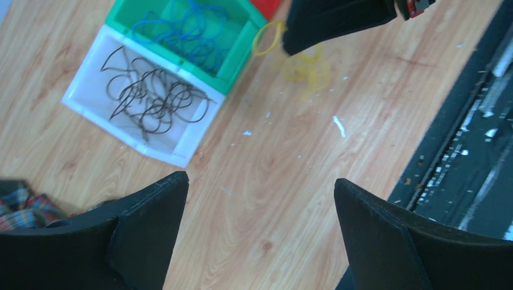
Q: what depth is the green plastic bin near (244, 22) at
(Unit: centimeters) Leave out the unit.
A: 38.3
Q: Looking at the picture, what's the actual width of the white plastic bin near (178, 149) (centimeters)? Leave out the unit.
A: 11.8
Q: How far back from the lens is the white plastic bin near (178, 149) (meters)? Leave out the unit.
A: 0.364
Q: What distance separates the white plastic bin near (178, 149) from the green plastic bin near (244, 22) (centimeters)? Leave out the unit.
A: 20.8
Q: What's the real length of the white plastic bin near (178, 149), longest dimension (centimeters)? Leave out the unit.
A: 18.5
